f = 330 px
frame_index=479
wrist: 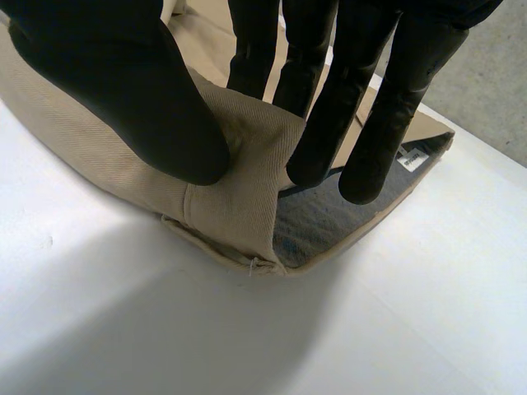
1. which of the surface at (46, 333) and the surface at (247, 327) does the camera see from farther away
the surface at (247, 327)
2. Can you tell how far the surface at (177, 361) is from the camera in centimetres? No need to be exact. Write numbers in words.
sixteen centimetres
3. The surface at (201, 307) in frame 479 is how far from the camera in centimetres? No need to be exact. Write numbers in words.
eighteen centimetres
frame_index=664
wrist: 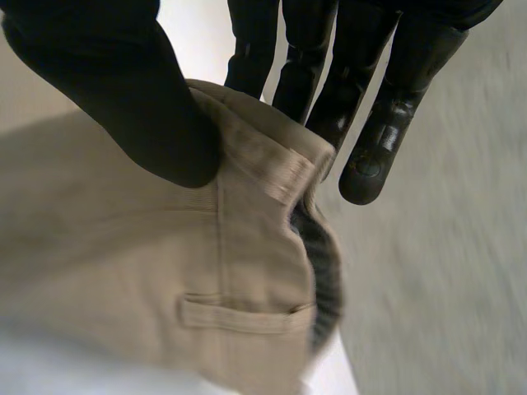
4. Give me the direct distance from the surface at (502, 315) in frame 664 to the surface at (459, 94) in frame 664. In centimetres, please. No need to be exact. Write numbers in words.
thirty-eight centimetres
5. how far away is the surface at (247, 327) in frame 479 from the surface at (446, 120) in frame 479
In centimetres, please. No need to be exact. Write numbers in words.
fifty-seven centimetres
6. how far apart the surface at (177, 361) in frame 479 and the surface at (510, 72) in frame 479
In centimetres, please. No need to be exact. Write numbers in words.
sixty-four centimetres
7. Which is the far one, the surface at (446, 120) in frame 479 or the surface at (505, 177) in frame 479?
the surface at (446, 120) in frame 479
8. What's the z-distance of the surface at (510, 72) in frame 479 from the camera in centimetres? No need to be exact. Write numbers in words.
fifty-two centimetres
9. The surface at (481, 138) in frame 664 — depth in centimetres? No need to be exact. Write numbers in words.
fifty-four centimetres
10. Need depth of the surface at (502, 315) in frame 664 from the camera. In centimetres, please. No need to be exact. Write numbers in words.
fifty-three centimetres
